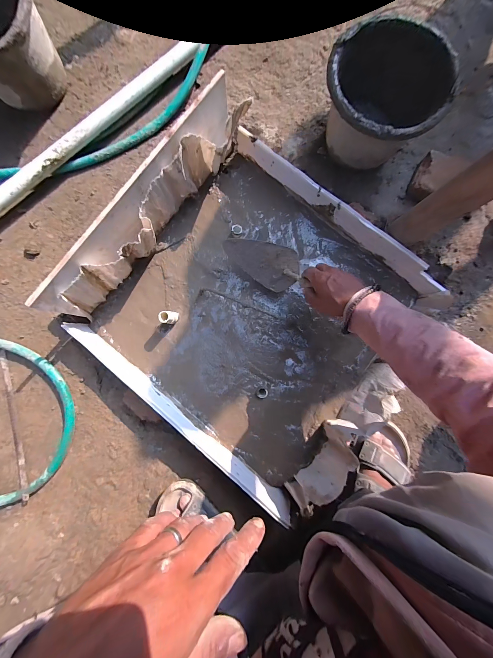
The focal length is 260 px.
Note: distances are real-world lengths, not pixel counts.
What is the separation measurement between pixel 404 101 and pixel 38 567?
1.18m

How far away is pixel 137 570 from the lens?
15.9 centimetres

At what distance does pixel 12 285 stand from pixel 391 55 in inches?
36.43

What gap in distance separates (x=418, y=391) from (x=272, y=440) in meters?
0.30

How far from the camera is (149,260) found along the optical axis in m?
0.58

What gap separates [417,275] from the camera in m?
0.54

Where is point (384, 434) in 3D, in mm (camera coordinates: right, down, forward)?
(276, 211, 519)

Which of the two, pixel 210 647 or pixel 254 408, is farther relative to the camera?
pixel 254 408

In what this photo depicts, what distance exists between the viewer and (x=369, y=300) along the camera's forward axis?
1.228 feet

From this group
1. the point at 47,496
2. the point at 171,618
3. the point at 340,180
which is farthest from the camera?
the point at 340,180

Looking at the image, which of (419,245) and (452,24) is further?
(452,24)

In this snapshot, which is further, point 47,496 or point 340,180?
point 340,180

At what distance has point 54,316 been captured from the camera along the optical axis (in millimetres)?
563

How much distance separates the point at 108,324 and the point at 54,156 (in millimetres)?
373

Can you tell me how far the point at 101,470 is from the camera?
522mm

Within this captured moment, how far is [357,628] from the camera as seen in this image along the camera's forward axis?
0.626 feet

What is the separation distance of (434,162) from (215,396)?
2.274 ft

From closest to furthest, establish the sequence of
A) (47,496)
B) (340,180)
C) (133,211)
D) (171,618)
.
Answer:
(171,618)
(133,211)
(47,496)
(340,180)

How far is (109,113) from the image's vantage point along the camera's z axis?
1.881 feet

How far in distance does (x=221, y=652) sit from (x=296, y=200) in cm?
67.2

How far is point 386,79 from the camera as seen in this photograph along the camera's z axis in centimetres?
54.8

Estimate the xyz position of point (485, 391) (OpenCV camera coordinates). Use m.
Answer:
(0.247, 0.065, 0.268)

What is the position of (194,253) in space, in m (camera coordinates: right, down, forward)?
(-0.117, -0.168, 0.581)
